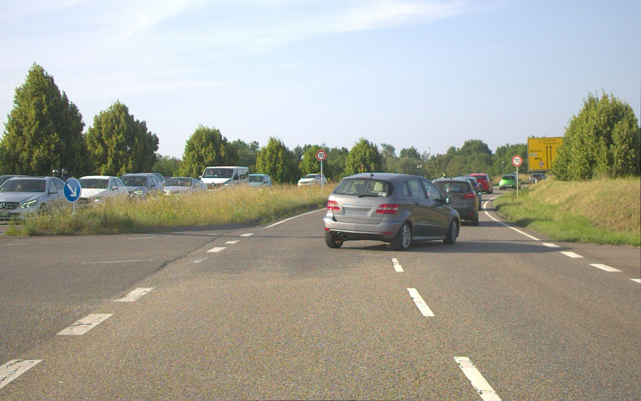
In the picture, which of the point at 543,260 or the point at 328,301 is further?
the point at 543,260

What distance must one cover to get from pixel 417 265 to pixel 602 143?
43.3 meters

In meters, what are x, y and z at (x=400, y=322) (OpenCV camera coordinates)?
(0.86, 1.31, 11.96)

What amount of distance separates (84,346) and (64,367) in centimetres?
98

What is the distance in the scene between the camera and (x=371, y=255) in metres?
22.0

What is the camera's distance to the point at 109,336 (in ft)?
35.6

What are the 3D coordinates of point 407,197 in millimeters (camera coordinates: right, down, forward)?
(1815, 18, 23382)

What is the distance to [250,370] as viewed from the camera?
9005mm

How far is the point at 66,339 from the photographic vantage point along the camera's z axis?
34.4ft

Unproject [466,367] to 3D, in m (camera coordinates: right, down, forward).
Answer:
(1.17, 1.35, 9.10)

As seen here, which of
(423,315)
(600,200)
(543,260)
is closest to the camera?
(423,315)

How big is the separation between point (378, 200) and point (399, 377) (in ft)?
46.4

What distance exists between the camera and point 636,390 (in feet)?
27.5

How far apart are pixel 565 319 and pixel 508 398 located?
4552 millimetres

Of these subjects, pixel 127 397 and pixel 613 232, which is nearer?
pixel 127 397

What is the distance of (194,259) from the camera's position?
20378 mm

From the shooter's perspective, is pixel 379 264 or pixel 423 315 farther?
pixel 379 264

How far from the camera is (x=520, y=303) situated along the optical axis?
14.1 m

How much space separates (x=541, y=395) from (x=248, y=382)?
6.98 feet

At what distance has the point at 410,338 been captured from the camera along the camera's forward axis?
35.3 feet

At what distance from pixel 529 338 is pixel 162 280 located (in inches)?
273

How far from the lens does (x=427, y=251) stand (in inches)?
909

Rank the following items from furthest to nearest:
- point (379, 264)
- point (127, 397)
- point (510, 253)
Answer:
point (510, 253) > point (379, 264) > point (127, 397)
